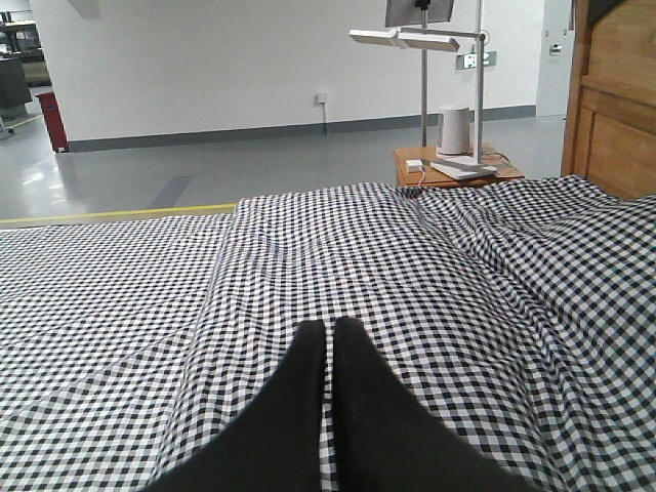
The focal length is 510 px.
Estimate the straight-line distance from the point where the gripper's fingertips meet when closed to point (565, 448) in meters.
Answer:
0.62

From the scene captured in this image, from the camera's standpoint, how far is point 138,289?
1.21 meters

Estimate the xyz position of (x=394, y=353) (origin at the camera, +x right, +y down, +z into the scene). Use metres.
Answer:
(0.085, 0.174, 0.712)

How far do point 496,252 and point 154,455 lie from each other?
71.4cm

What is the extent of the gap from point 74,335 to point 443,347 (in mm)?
752

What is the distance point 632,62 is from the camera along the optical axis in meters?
1.19

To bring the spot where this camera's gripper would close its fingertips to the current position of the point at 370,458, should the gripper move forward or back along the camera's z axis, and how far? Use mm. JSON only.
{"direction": "back", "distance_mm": 55}

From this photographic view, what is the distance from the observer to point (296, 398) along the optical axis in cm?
8.2

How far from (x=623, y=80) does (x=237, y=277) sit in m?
1.02

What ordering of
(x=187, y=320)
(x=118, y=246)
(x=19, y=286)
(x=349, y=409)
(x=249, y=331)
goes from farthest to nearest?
1. (x=118, y=246)
2. (x=19, y=286)
3. (x=187, y=320)
4. (x=249, y=331)
5. (x=349, y=409)

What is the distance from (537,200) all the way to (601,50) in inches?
16.18

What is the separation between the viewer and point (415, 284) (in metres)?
0.89

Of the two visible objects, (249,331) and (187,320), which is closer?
(249,331)

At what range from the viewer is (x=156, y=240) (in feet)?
4.96

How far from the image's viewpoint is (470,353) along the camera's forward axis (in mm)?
702

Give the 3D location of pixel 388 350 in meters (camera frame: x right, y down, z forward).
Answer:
(0.079, 0.172, 0.720)

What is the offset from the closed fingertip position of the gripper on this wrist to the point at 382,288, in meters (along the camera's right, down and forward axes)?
(0.076, 0.062, 0.660)

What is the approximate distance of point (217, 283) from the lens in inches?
37.28

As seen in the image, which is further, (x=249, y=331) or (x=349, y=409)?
(x=249, y=331)

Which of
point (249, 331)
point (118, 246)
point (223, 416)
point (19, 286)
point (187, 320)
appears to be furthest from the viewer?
point (118, 246)

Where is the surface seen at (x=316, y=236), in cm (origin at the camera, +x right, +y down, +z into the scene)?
(-3.5, 1.5, 106.5)

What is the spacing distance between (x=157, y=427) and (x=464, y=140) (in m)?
1.50

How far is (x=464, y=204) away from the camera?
4.432 feet

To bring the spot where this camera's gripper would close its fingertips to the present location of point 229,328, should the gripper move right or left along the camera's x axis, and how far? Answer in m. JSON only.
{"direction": "left", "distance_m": 0.162}

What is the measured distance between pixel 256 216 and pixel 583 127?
0.96 meters

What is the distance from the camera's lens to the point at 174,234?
1550 millimetres

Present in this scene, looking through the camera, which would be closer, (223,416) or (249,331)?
(223,416)
